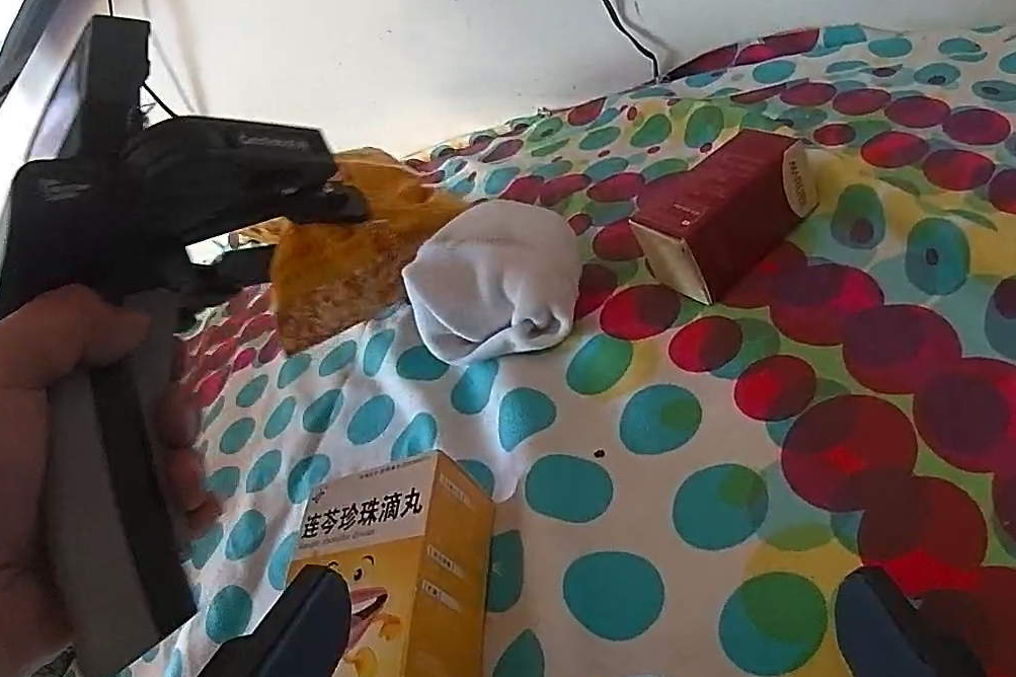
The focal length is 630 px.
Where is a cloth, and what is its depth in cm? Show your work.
Location: (490, 288)
Endpoints: (409, 296), (581, 262)
Apparent span = √((581 - 409)² + (296 - 262)²) = 175 px
Real span ≈ 6.0 cm
Depth = focal length · real span / apparent span = 630 · 6.0 / 175 = 21.6 cm
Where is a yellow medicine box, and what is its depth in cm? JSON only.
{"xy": [405, 530], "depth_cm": 14.7}
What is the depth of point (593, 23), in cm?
31.7
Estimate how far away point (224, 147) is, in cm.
15.6
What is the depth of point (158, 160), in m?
0.14
